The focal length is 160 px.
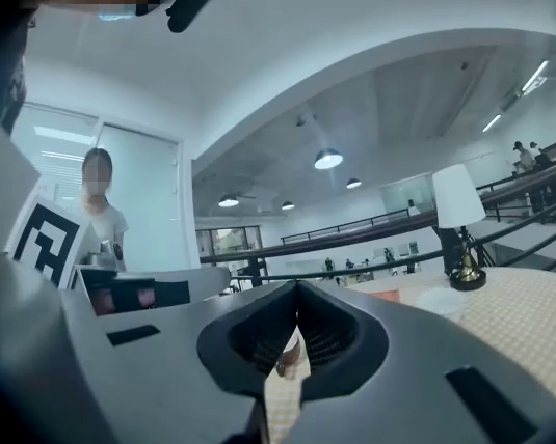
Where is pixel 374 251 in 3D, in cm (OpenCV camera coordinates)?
(337.9, 111.6, 488.6)

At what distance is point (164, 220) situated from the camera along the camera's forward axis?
4.564 feet

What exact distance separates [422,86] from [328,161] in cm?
278.6

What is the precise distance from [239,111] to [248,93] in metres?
0.199

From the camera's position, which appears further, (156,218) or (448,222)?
(156,218)

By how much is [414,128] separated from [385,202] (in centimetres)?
257.5

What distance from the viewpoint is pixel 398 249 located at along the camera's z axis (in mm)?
4441

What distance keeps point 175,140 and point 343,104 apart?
9.860ft

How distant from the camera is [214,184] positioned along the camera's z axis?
4671 mm

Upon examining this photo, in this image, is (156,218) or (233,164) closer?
(156,218)

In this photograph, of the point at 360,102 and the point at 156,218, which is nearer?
the point at 156,218

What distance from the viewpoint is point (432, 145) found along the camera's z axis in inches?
126.55

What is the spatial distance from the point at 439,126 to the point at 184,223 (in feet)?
21.438

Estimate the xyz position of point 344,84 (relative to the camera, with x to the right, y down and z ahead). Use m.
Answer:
(1.098, -2.428, 1.995)

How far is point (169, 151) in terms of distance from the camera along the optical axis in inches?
58.70

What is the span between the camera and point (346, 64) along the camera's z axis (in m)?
0.706

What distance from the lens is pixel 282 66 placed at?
99.0 cm

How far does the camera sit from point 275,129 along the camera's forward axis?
2.927 metres

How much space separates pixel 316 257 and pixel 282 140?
14.825 feet

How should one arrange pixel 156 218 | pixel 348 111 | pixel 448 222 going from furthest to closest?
1. pixel 348 111
2. pixel 156 218
3. pixel 448 222

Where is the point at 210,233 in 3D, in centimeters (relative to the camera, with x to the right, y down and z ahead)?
(-235.2, 43.2, 537.3)

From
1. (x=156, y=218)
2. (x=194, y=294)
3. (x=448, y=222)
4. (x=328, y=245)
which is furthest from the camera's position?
(x=156, y=218)

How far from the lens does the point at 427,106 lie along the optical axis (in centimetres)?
213.7
